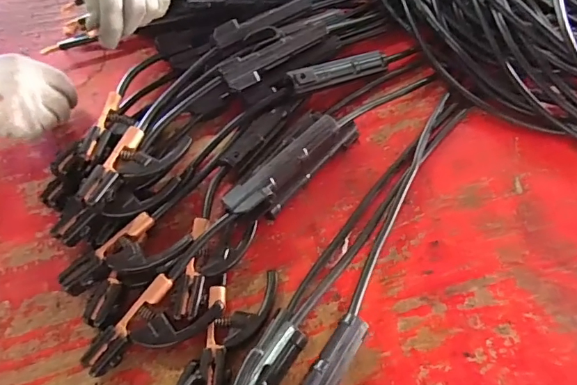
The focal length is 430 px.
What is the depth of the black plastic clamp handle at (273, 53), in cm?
53.5
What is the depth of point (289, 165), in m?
0.467
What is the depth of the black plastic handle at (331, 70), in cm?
55.4
